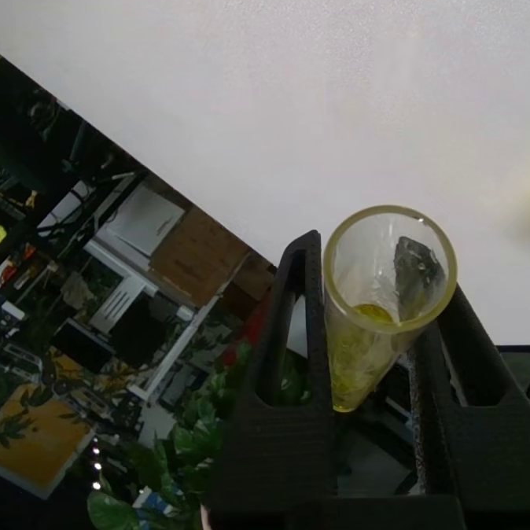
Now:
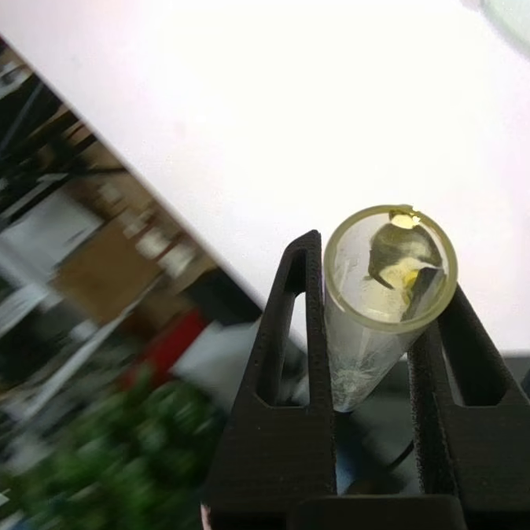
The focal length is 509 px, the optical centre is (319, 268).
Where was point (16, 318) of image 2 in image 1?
[124, 307]
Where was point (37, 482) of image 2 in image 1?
[164, 455]
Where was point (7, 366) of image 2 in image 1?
[125, 352]
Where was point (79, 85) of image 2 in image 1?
[73, 94]
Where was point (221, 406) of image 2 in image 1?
hidden
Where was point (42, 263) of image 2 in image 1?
[138, 255]
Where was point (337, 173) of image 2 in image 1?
[341, 154]
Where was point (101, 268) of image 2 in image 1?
[192, 252]
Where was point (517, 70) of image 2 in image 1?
out of view
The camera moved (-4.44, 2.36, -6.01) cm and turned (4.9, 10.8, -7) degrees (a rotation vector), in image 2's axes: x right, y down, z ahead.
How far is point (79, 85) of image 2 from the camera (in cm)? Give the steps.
In image 1: (73, 94)
Lens distortion: small
With the camera's turn undone = (73, 94) rotated by (-4.9, -10.8, 7) degrees = (-25, 88)
Disparity in x = -25 - 79 = -104 px
Pixels from centre = -25 - 319 = -344 px
Depth = (focal length * move right - pixels from centre * move ahead) / disparity = (509 * (-4.44) - (-344) * (-6.01)) / (-104) = (-2259.96 - 2067.44) / (-104) = -4327.4 / (-104) = 41.6 cm
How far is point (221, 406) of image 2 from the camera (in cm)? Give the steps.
In image 1: hidden, so can't triangulate
Depth ≈ 226.4 cm
